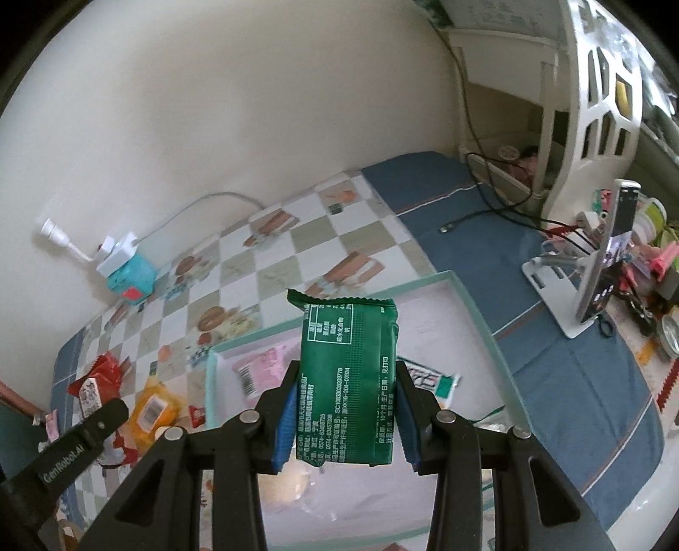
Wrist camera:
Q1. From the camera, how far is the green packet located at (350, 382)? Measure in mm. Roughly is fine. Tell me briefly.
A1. About 97 mm from the camera.

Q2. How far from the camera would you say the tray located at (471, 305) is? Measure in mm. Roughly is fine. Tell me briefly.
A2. Looks like 236 mm.

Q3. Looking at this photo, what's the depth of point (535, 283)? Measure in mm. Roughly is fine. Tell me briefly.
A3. 253 mm, roughly.

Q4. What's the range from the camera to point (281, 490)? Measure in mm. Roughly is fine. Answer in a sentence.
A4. That's 170 mm.

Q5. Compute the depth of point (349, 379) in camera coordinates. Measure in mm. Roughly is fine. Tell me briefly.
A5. Somewhere near 98 mm.

